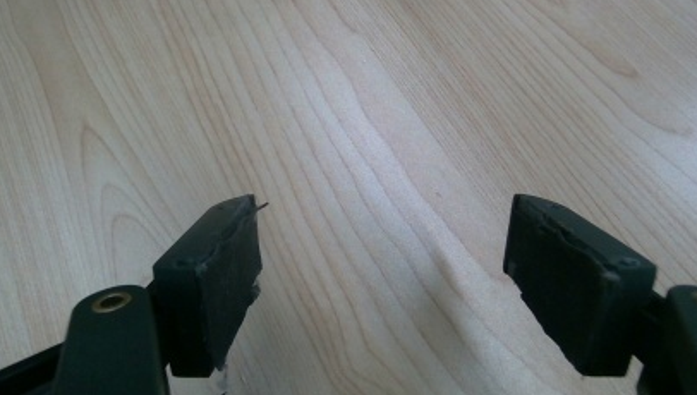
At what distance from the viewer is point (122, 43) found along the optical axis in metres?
0.180

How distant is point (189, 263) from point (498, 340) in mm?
116

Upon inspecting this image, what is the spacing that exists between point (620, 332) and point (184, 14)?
0.690 feet

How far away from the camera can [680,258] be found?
5.63 inches

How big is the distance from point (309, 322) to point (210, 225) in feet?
0.237

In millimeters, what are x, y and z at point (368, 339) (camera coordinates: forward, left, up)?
(137, -7, -52)

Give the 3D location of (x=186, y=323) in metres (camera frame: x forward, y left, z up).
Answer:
(0.068, 0.030, -0.023)

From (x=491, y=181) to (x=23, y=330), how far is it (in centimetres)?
19.2

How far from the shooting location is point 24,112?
0.171 metres

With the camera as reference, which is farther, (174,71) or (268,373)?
(174,71)

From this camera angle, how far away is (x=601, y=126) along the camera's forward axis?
160 mm

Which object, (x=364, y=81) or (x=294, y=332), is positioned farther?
(x=364, y=81)

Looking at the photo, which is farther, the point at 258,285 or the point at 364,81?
the point at 364,81

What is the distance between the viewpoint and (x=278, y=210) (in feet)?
0.503

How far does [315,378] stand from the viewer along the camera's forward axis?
134mm

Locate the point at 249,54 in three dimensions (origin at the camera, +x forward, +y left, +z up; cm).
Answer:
(17.6, 4.6, 6.8)

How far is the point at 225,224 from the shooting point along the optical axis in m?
0.082

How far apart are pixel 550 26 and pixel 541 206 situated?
13.1 cm

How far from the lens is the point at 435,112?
0.164m

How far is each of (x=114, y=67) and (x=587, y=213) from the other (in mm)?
220

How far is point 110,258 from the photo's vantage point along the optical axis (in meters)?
0.149
